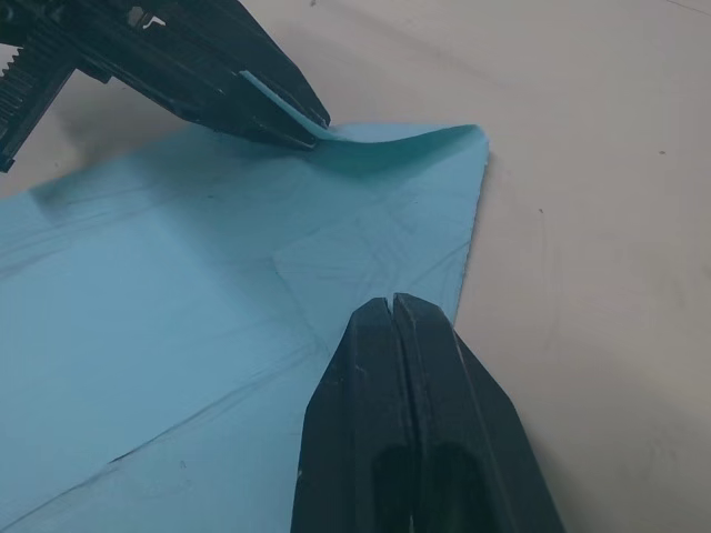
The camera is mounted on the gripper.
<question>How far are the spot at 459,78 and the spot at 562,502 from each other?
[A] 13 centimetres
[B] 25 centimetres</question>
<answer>[A] 13 centimetres</answer>
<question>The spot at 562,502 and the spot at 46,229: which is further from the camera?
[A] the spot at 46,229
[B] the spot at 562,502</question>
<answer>[A] the spot at 46,229</answer>
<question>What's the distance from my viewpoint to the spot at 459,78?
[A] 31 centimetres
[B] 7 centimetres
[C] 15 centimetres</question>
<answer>[C] 15 centimetres</answer>
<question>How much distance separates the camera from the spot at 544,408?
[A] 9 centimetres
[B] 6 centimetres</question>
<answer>[A] 9 centimetres</answer>
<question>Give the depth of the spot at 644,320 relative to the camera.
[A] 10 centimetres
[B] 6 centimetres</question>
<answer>[A] 10 centimetres</answer>
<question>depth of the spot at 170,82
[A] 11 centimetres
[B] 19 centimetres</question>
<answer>[A] 11 centimetres</answer>
